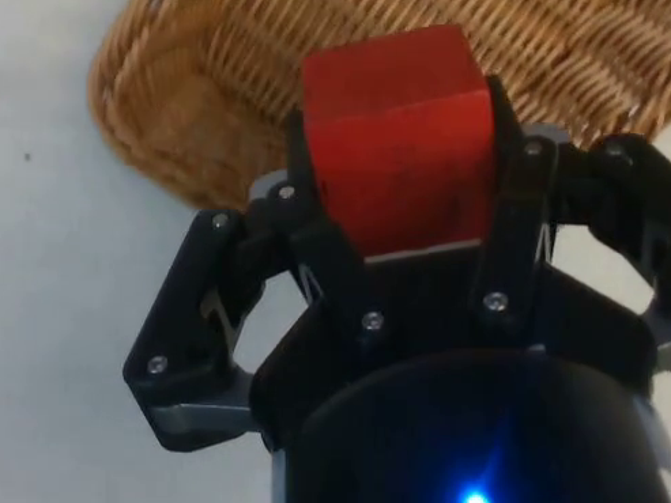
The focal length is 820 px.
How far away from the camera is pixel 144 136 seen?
0.326m

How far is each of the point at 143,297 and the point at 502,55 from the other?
0.220 m

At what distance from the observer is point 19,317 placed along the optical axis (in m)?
0.444

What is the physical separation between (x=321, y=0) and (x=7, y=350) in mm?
262

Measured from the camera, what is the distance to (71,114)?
1.256 feet

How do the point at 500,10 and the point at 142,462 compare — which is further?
the point at 142,462

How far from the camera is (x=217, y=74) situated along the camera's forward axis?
1.179 ft

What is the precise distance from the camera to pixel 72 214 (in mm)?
411

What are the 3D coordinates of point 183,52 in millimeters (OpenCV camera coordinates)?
(-63, -83, 342)

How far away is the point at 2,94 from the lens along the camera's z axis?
0.377 meters

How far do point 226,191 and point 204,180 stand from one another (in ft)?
0.034

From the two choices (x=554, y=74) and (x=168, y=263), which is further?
(x=168, y=263)

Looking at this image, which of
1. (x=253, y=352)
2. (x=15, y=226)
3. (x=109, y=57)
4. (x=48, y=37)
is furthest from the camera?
(x=253, y=352)

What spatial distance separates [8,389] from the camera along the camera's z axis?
1.541 ft

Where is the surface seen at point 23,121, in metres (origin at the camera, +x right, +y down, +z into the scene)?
(-0.146, -0.061, 0.385)

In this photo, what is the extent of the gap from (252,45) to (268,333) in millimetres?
166

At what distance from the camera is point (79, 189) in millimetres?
404

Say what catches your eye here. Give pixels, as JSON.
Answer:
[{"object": "cube", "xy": [400, 143]}]
